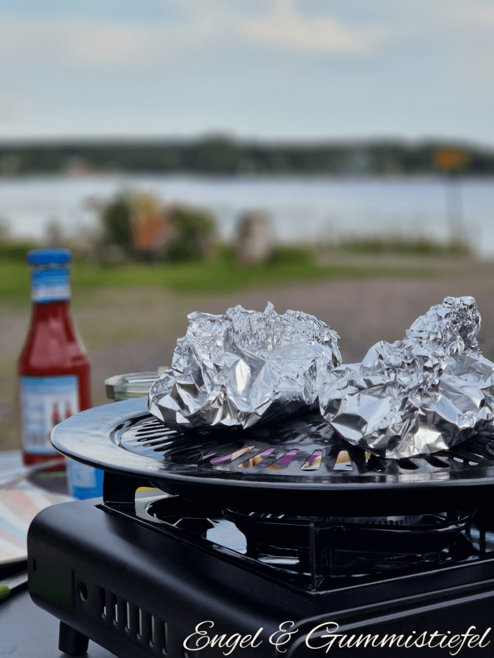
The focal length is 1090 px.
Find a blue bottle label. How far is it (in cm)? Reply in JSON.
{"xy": [45, 409], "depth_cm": 100.8}
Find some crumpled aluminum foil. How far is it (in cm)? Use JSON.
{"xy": [244, 368], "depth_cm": 72.8}
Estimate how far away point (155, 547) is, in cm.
69.0
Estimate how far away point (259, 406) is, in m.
0.711
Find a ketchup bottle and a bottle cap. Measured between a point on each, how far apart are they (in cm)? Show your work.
Ketchup bottle: pixel (49, 357), depth ≈ 104.1 cm
Bottle cap: pixel (49, 256), depth ≈ 102.6 cm
Offset in the image plane ≈ 9.5 cm
Depth offset = 104.1 - 102.6 = 1.5 cm
Total distance = √(offset in the image plane² + depth offset²) = √(9.5² + 1.5²) = 9.6 cm
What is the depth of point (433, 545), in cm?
68.1
